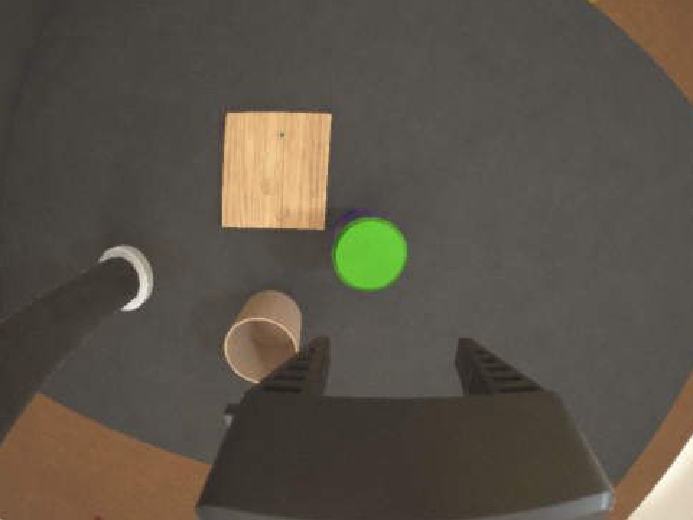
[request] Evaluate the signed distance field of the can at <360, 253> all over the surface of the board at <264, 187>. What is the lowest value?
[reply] 0.008m
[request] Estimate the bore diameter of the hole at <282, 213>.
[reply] 0.018m
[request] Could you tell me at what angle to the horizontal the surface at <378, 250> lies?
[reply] 0 deg
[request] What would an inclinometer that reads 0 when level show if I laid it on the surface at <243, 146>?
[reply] 0 deg
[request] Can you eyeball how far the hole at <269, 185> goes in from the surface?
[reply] 0.004m
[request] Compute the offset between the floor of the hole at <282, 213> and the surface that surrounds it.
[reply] 0.005m
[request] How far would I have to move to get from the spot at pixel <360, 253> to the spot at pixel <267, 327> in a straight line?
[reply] 0.199m
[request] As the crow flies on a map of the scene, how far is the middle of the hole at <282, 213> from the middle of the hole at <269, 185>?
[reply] 0.037m
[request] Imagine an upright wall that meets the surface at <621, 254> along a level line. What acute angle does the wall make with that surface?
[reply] 90 deg
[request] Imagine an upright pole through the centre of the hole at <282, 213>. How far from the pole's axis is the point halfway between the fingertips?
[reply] 0.090m
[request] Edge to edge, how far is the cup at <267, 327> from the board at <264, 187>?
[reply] 0.084m
